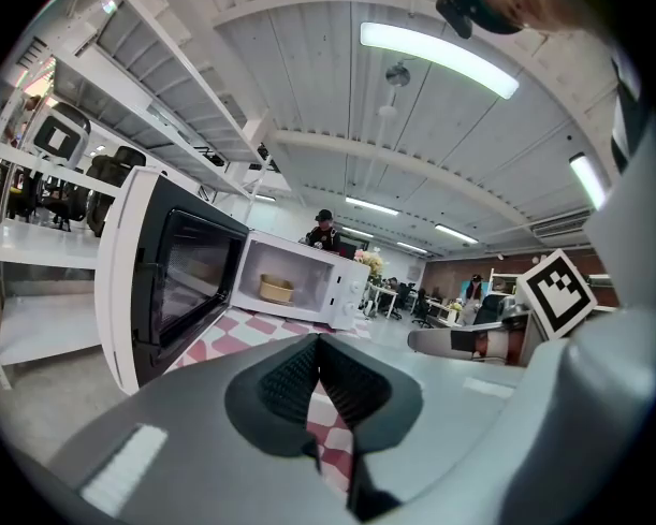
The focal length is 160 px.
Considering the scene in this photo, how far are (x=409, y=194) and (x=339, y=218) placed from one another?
2.273m

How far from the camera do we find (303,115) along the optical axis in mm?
1829

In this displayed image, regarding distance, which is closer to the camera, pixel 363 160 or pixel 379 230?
pixel 363 160

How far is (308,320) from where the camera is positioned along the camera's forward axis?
0.528 meters

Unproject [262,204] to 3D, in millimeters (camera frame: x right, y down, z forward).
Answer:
(-1965, -1747, 4502)

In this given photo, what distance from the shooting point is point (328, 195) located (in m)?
4.299

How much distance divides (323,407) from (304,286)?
0.567m

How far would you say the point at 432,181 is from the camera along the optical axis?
2.440 meters

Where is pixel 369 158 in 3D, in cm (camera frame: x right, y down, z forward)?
(65.4, -159.2, 219.5)

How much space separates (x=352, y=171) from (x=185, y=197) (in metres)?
3.405

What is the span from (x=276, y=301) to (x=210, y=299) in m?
0.214

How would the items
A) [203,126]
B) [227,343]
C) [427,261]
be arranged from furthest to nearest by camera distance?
1. [427,261]
2. [203,126]
3. [227,343]

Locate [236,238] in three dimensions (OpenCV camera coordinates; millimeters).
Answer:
(-214, -55, 347)

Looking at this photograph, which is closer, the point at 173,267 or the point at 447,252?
the point at 173,267

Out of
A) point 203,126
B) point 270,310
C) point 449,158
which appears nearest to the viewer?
point 270,310

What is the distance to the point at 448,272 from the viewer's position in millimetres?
4864

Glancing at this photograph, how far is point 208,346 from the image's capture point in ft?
0.845

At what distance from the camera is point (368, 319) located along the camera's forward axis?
144.70 inches

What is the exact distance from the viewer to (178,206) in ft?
0.399

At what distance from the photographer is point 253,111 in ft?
5.153

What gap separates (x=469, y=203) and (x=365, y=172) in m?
2.171

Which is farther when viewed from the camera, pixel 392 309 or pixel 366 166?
pixel 392 309

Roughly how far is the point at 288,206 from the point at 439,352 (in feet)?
16.070
